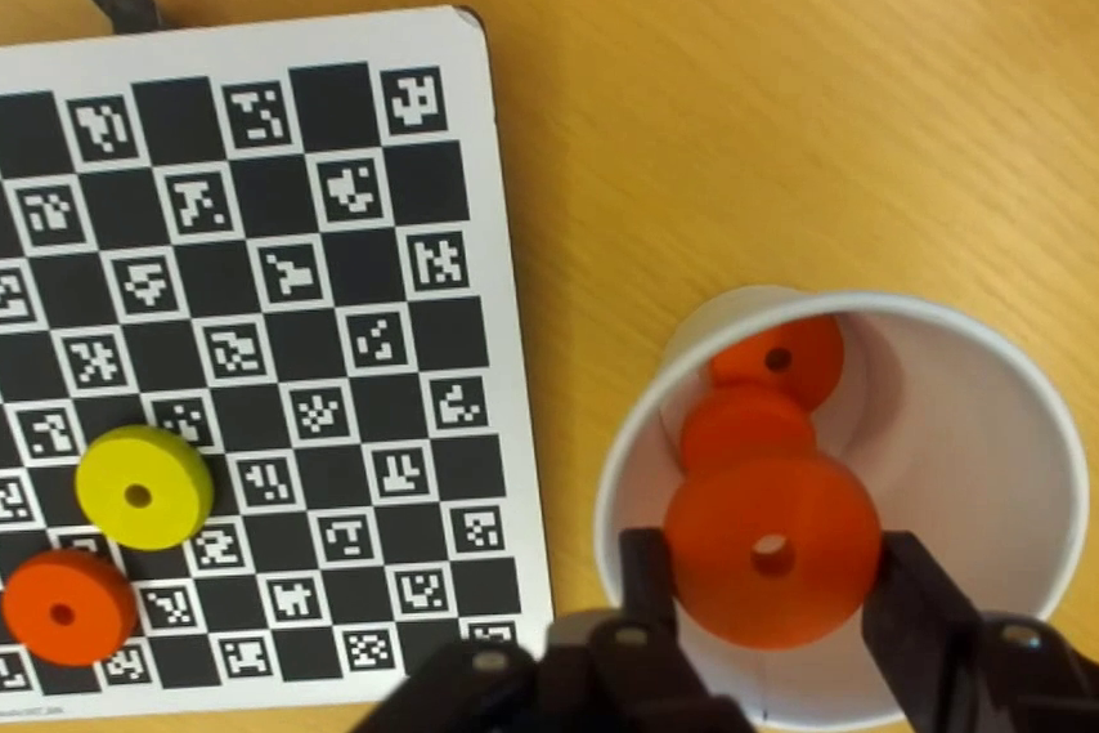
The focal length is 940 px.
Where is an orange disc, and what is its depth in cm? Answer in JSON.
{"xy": [70, 588], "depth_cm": 28.1}
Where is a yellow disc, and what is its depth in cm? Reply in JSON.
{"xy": [147, 463], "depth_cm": 26.4}
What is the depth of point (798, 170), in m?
0.256
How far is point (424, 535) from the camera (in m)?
0.282
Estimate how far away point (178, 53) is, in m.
0.232
